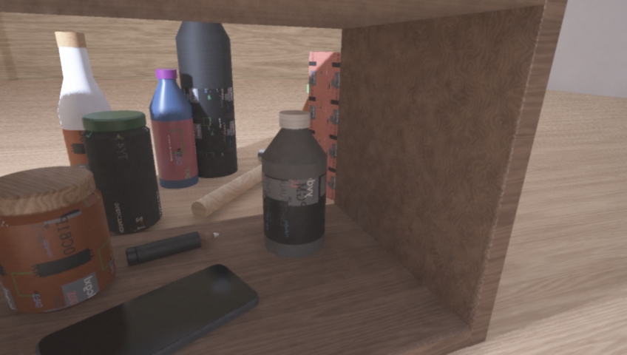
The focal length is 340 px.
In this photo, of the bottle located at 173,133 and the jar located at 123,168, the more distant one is the bottle.
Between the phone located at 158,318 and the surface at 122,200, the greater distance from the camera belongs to the surface at 122,200.
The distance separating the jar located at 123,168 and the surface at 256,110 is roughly 978 mm.
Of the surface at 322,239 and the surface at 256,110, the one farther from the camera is the surface at 256,110.
